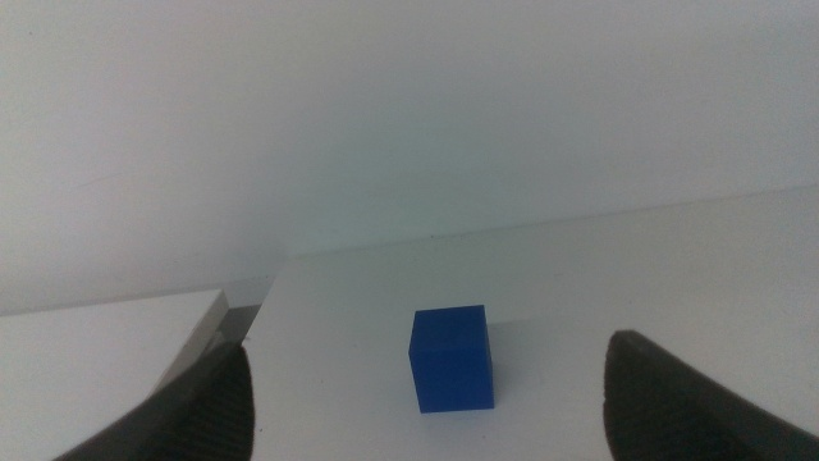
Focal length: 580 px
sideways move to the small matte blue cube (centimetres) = 2.3 right
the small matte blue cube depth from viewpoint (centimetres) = 37.2
